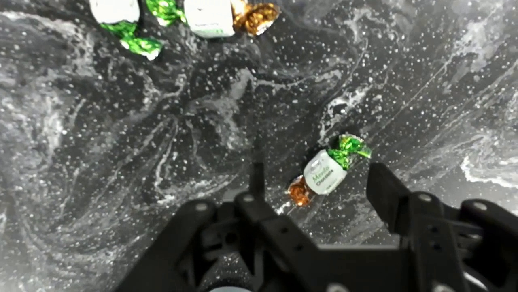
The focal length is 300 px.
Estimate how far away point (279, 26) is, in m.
0.15
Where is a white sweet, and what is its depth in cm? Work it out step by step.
Position in the image: (324, 172)
Edges: (309, 161), (336, 187)
Size in pixels = sqrt((336 - 309)^2 + (187 - 161)^2) = 37 px
Real size: about 2.1 cm
Distance from the camera = focal length * real size / size in pixels = 300 * 2.1 / 37 = 17.0 cm
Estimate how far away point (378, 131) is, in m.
0.17
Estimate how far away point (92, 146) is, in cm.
17.4
